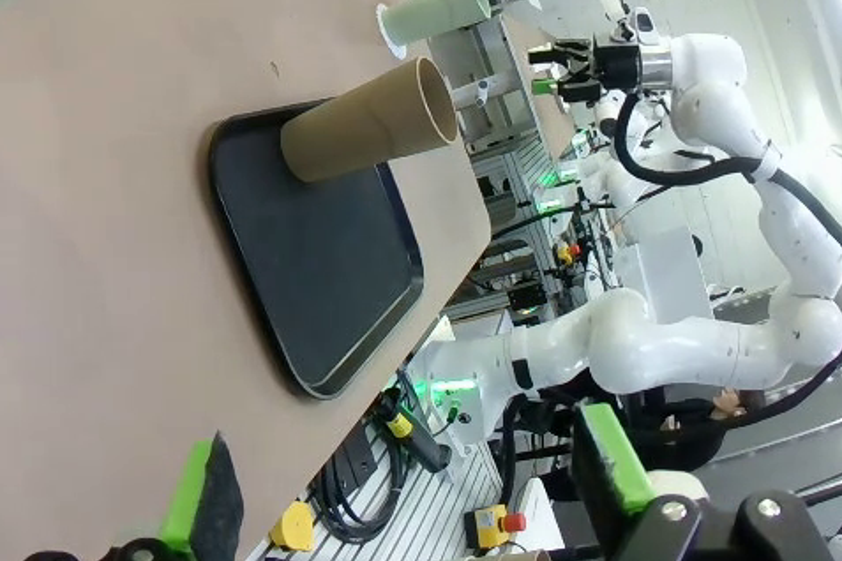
Would the gripper, opening to 100 mm, be wide enough for the tan cup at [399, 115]?
=> yes
If you start at the tan cup and move toward the black tray at [329, 253] in the picture, do you go down or up?
=> down
